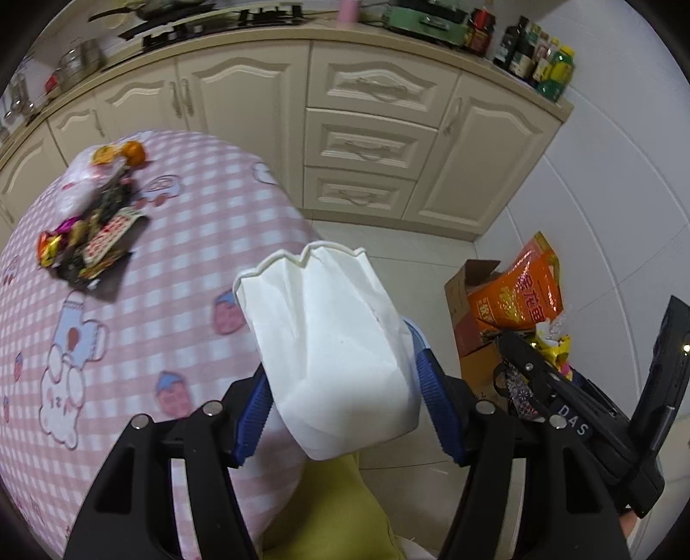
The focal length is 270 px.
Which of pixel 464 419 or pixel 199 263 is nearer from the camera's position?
pixel 464 419

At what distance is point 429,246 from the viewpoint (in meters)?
1.130

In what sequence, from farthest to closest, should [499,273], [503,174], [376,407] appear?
[499,273] > [503,174] > [376,407]

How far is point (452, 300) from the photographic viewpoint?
962 mm

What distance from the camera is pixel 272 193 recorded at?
8.17 inches

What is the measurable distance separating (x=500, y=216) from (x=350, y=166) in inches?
26.13

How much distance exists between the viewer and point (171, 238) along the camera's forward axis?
6.90 inches

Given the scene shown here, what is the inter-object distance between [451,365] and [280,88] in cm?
107.0

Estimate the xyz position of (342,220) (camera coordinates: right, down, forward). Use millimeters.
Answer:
(-20, -285, 1094)

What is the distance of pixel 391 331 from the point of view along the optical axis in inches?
4.10

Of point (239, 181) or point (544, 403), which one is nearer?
point (544, 403)

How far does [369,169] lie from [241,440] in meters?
0.907

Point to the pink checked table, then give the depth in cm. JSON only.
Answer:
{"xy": [130, 328], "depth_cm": 13.8}

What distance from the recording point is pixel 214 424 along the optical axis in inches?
2.57

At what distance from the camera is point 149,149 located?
9.02 inches

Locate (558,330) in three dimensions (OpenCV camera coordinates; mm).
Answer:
(661, 131, 630)

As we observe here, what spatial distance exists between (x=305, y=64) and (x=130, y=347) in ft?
2.411

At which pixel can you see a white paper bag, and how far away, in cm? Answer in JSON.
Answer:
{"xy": [332, 345], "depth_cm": 9.9}

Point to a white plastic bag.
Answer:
[82,190]

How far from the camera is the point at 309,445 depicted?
90 mm
